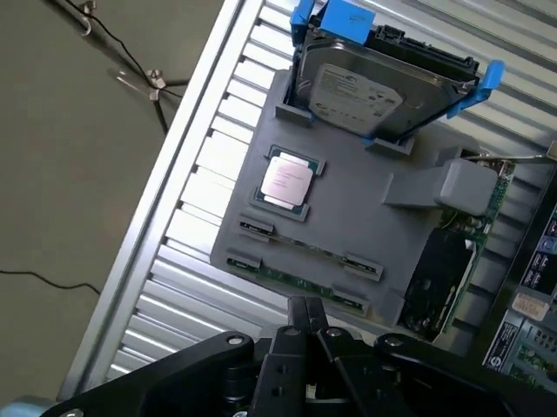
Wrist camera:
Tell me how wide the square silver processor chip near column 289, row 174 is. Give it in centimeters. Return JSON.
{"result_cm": 4.3}
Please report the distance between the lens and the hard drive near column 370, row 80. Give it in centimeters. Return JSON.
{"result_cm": 21.5}
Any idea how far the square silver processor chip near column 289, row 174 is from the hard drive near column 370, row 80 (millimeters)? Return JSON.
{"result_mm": 128}
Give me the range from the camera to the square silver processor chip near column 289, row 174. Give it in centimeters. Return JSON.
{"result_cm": 32.4}
